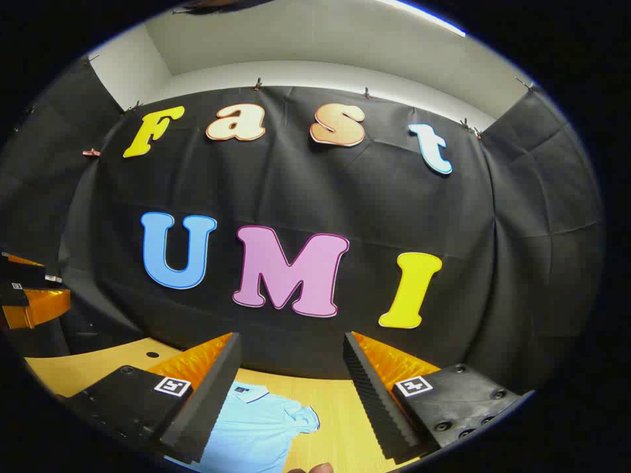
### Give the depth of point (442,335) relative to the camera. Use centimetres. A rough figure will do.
62 cm.

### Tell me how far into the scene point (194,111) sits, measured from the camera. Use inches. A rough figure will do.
25 in.

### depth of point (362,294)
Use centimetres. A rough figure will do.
63 cm.

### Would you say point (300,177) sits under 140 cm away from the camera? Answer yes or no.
Yes.

